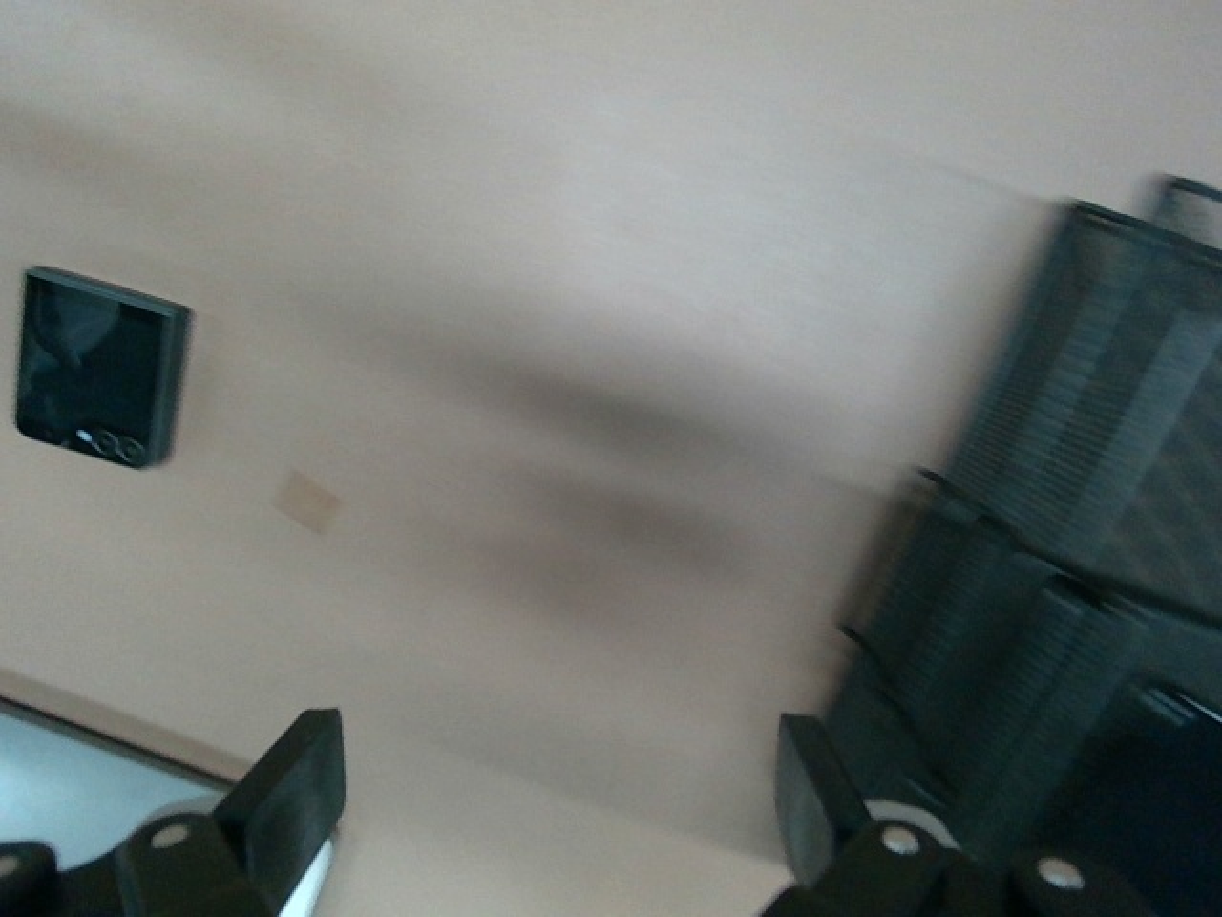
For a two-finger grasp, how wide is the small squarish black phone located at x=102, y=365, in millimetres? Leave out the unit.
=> 77
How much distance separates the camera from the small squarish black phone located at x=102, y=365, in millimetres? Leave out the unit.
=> 356
